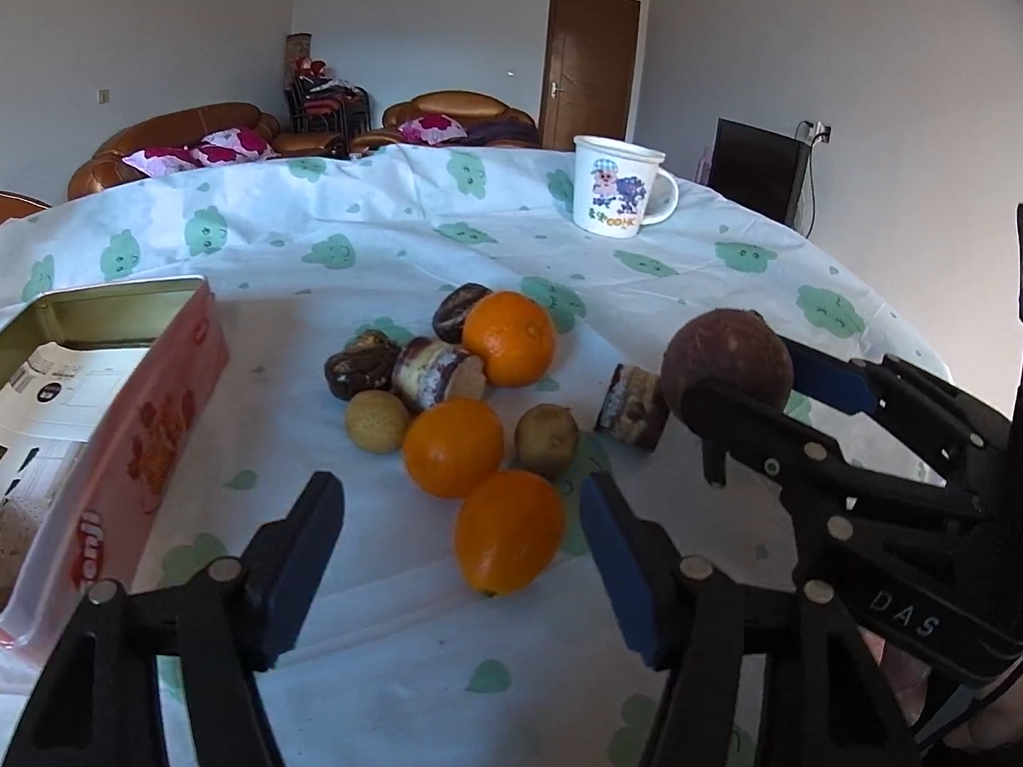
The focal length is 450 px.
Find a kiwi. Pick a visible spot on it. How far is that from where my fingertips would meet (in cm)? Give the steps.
Where the fingertips would meet: at (460, 482), depth ≈ 13.1 cm
Kiwi: at (545, 431), depth ≈ 16.8 cm
Forward = object depth - fingertip depth = 16.8 - 13.1 = 3.7 cm
Right of the fingertips ≈ 3.2 cm
Down from the fingertips ≈ -1.0 cm
Total distance = sqrt(forward^2 + right^2 + down^2) = sqrt(3.7^2 + 3.2^2 + (-1.0)^2) = 5.0 cm
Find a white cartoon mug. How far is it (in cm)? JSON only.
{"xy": [622, 189], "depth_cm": 40.8}
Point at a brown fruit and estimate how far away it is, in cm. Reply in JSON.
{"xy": [732, 349], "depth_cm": 12.3}
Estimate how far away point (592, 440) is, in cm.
19.5
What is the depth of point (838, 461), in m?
0.081
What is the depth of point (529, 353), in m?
0.206
